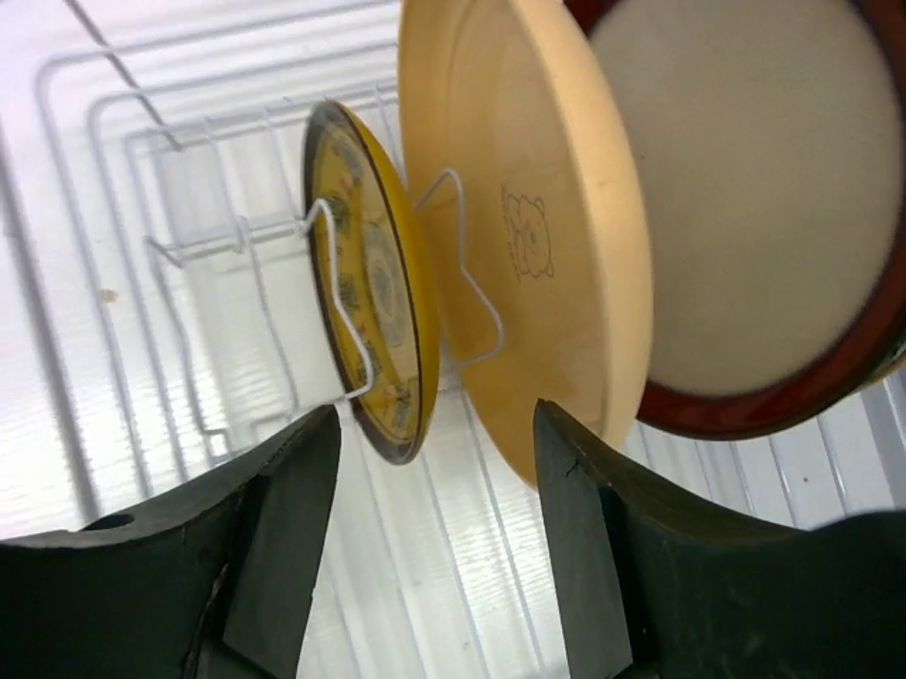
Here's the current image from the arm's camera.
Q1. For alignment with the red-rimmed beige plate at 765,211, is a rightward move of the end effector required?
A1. yes

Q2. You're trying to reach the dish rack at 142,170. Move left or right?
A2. left

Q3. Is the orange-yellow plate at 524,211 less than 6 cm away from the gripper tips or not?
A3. no

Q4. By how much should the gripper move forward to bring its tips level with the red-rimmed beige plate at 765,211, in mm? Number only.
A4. 83

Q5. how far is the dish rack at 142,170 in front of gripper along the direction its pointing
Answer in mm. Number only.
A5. 190

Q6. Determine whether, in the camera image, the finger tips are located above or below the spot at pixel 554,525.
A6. above

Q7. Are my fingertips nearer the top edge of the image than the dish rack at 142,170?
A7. no

